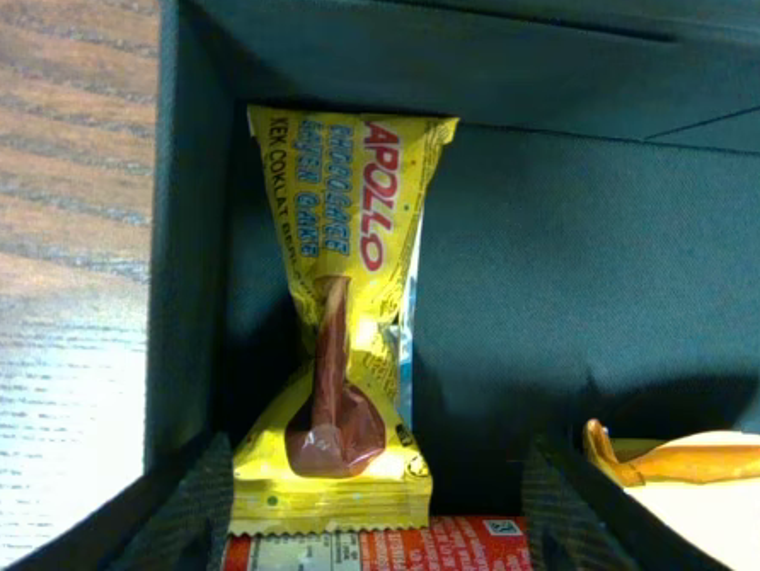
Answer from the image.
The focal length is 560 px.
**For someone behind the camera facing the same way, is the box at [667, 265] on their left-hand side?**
no

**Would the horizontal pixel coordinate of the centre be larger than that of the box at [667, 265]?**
no

